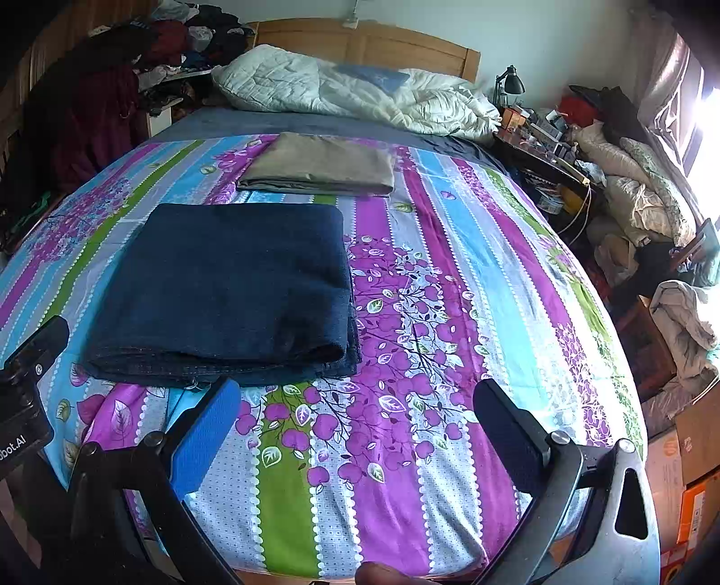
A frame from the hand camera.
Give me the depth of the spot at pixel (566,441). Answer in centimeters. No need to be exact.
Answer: 6 cm
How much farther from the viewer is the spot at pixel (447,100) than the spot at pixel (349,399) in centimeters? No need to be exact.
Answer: 79 cm
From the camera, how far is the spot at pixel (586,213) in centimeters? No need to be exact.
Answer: 102 cm
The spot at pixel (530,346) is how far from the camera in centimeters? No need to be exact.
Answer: 34 cm
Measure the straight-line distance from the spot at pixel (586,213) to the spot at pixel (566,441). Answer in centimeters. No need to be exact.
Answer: 154 cm
